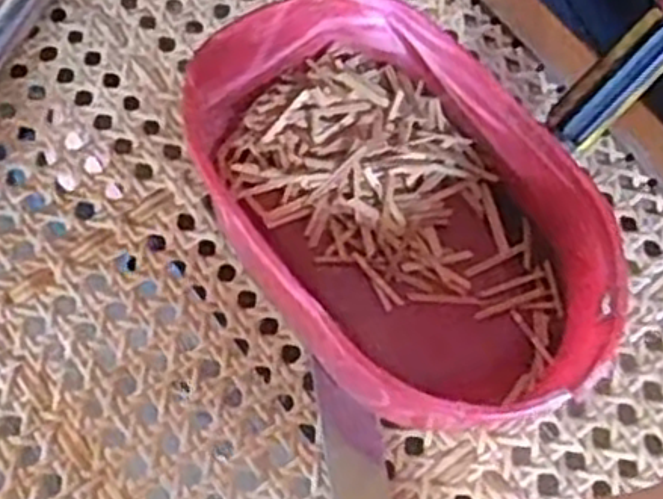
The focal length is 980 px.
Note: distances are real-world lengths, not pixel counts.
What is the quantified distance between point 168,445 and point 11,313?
0.086 m

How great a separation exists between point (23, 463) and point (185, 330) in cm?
8.0

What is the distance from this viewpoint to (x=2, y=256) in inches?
16.26

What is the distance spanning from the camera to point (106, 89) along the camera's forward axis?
44.5 centimetres

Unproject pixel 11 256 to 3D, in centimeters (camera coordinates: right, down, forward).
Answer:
(-13.4, 0.3, 41.3)

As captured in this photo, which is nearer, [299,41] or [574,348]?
[574,348]

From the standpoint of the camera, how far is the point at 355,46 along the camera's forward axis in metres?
0.430

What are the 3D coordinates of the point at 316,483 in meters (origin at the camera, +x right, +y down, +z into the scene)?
(-0.006, 0.091, 0.385)

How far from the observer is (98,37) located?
1.488 ft

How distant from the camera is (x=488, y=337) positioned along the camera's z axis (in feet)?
1.315

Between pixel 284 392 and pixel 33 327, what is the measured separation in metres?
0.106

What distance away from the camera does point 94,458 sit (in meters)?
0.384

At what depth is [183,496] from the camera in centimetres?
38.0

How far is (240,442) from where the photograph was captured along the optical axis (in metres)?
0.389

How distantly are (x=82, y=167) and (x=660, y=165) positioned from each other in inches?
10.28

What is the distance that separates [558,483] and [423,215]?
122 millimetres

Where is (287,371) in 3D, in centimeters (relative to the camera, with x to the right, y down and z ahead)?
(-1.8, 5.0, 40.1)

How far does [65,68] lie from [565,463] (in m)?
0.279

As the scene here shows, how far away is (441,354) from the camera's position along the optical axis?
39.7 centimetres

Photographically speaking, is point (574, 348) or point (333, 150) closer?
point (574, 348)

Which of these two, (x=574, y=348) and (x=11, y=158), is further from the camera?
(x=11, y=158)
